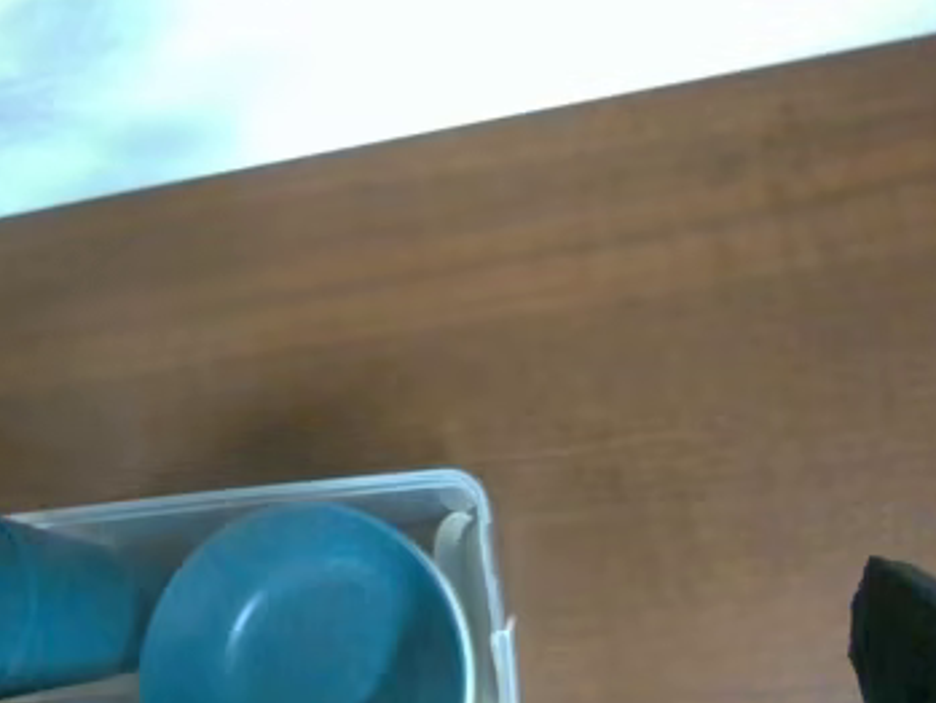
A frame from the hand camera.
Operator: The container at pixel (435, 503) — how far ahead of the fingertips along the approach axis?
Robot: 0.292 metres
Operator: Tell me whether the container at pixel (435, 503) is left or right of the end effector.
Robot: Right
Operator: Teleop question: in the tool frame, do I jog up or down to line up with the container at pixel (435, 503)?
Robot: Down
